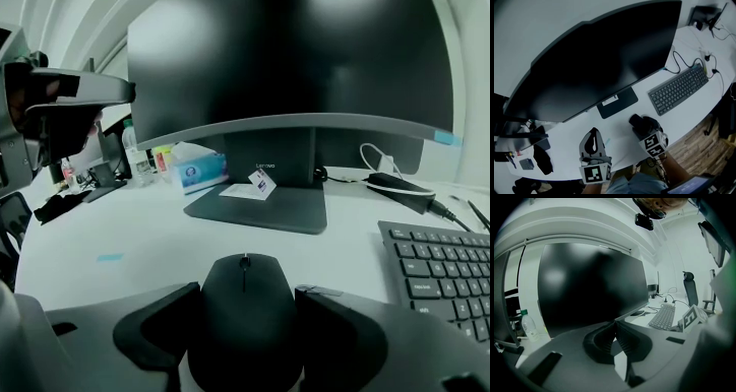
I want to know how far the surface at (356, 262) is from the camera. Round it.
About 11 cm
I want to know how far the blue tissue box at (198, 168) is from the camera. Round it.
About 32 cm
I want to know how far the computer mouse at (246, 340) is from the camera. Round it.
About 6 cm
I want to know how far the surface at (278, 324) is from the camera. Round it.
About 7 cm
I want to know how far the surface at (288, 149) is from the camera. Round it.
About 25 cm
